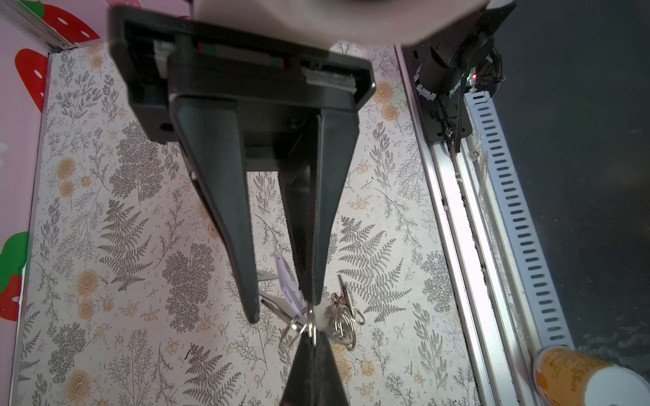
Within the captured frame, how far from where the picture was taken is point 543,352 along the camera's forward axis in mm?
305

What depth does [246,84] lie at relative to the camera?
0.08m

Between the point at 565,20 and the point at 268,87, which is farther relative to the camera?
the point at 565,20

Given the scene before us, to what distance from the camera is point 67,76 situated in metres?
0.48

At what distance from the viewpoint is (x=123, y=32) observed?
0.232 ft

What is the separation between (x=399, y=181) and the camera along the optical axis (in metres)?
0.37

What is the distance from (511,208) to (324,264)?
383 millimetres

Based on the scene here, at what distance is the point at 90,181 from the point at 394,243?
0.56 metres

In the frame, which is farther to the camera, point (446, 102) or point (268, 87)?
point (446, 102)

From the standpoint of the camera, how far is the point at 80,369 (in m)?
0.36

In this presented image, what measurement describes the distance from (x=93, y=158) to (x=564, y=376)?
0.79m

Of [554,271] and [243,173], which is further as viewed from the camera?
[554,271]

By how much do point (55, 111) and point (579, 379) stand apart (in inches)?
36.64

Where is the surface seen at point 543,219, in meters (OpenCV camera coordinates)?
(0.341, 0.008, 0.339)

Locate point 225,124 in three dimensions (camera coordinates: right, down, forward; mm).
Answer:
(-31, -29, 79)

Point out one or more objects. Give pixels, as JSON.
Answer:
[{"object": "lilac key", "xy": [286, 277]}]

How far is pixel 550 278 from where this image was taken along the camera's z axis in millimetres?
324

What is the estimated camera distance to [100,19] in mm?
510
